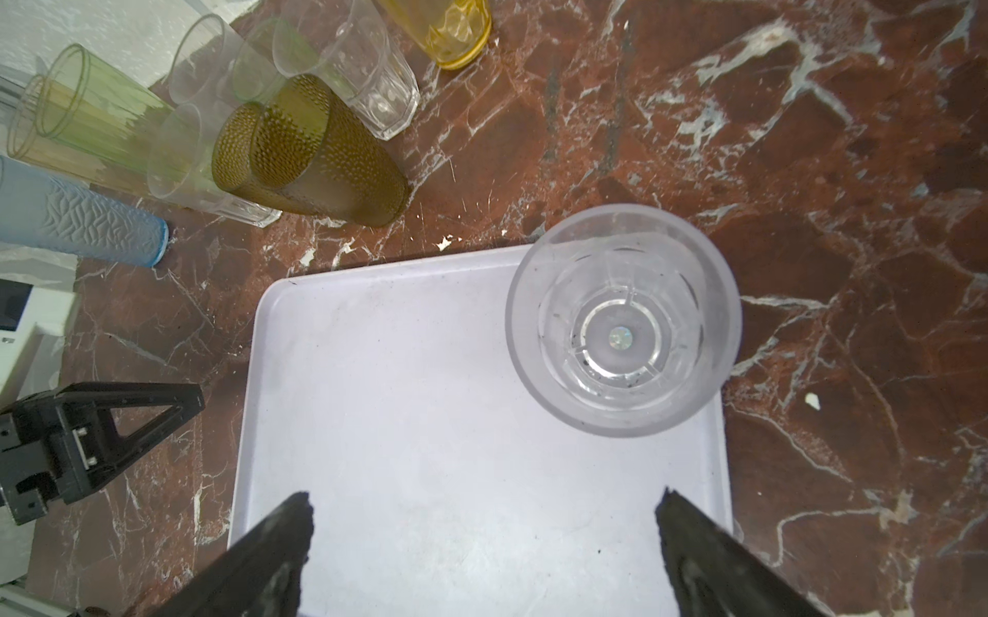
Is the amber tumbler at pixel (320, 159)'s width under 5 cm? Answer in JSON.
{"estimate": false}
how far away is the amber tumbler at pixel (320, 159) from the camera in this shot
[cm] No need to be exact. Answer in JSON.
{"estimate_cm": 22}
